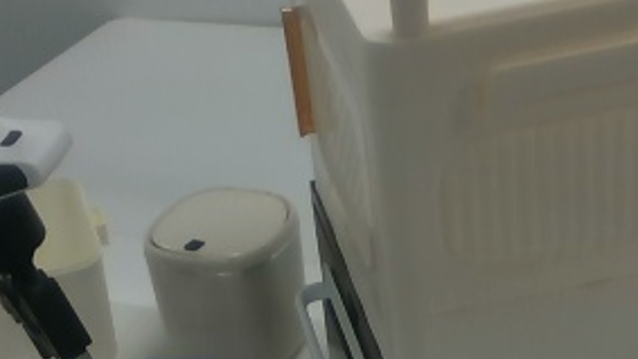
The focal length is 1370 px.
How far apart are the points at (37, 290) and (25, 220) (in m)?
0.057
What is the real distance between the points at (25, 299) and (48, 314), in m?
0.023
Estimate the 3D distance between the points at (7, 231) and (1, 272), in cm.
3.1
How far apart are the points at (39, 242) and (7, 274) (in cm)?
3.4
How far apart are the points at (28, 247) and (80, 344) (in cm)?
8.1
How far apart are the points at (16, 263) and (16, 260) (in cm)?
0.2
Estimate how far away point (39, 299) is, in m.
0.989
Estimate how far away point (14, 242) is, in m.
1.001
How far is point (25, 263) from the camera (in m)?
1.009
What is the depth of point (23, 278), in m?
1.011
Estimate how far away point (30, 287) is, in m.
1.000
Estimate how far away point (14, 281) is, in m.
1.009
